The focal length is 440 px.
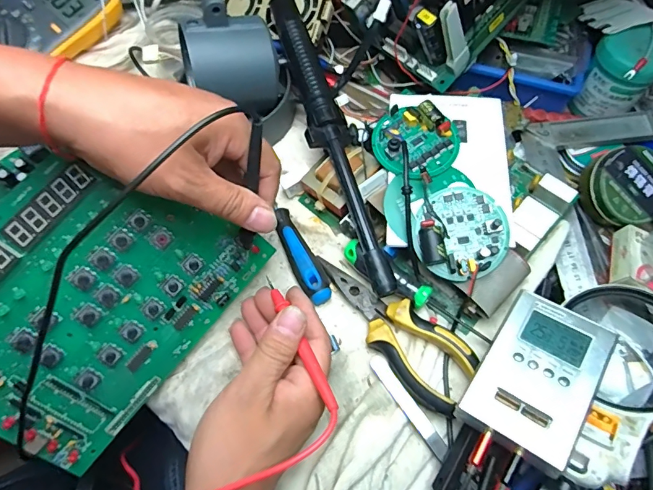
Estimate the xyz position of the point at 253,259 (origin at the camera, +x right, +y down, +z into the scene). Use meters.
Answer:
(-0.059, 0.012, 0.353)

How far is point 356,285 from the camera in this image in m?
0.355

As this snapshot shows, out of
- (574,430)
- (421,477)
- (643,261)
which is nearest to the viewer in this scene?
(574,430)

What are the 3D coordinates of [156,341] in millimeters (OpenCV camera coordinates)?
(-127, 72, 331)

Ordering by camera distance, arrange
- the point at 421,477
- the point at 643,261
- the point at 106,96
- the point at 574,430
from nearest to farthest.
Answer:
the point at 106,96, the point at 574,430, the point at 421,477, the point at 643,261

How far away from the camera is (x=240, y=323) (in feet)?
1.104

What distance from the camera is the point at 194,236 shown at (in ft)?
1.091

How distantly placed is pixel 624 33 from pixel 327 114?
0.273 metres

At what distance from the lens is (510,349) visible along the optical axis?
292 mm

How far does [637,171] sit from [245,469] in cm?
37.5

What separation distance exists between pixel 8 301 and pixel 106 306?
5.7 cm

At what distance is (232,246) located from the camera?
13.57 inches

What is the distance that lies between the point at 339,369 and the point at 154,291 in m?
0.151

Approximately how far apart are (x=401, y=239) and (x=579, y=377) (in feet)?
0.501

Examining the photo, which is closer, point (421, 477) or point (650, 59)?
point (421, 477)

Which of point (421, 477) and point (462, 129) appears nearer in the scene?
point (421, 477)

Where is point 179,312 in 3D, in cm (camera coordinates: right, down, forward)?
(-11.2, 5.2, 33.5)

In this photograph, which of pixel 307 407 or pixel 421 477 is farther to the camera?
pixel 421 477

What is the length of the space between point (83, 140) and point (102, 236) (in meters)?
0.097

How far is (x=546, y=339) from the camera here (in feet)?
0.965

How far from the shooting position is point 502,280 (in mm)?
324

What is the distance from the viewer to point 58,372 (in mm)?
308

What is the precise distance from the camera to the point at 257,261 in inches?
13.94
